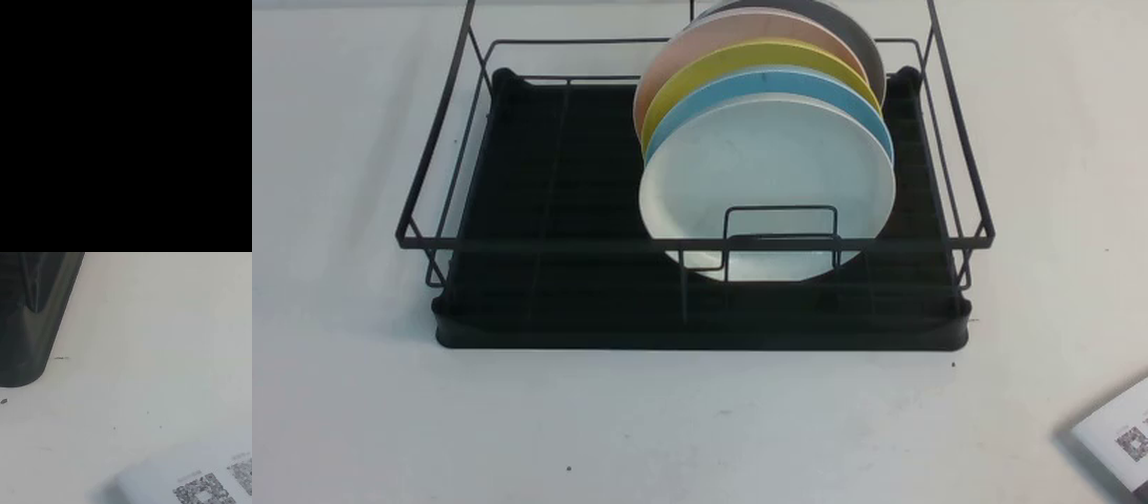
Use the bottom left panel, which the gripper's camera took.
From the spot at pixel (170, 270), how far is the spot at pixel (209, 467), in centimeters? 19.6
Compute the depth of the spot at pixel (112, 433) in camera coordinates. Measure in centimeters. 31.9
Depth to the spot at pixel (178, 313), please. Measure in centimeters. 40.8
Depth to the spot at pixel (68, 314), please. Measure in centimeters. 40.8
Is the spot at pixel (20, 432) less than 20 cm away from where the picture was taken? No.
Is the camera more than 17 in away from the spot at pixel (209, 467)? No.
